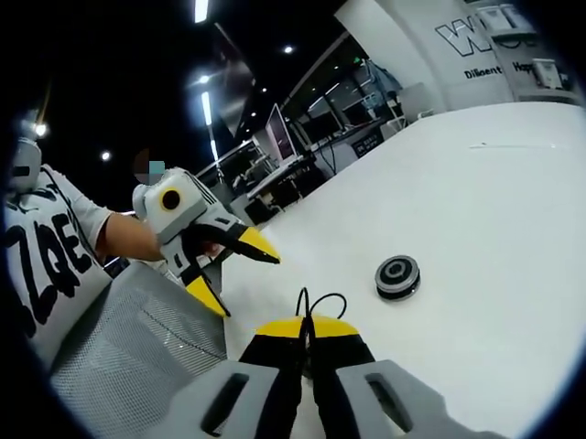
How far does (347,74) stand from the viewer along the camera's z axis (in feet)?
8.993

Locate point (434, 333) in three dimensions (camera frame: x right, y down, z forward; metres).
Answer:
(0.099, 0.080, 0.102)

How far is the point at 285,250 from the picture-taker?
0.382 metres

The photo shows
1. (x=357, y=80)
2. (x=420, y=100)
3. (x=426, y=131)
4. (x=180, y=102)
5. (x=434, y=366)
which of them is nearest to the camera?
(x=434, y=366)

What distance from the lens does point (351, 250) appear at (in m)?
0.261

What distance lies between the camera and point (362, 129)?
1899 millimetres

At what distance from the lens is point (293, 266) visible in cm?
31.1

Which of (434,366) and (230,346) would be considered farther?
(230,346)

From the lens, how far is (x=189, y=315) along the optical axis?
0.249 meters

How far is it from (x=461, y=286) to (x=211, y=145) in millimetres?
4833

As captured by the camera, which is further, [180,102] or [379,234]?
[180,102]

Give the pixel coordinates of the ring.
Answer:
(322, 306)

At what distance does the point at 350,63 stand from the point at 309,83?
1.213 m

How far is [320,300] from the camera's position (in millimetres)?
210

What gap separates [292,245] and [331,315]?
0.697 ft

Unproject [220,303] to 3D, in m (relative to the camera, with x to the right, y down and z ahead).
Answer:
(-0.067, 0.065, 0.143)

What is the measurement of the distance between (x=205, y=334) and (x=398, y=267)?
0.281 meters

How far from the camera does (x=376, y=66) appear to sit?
168.6 centimetres
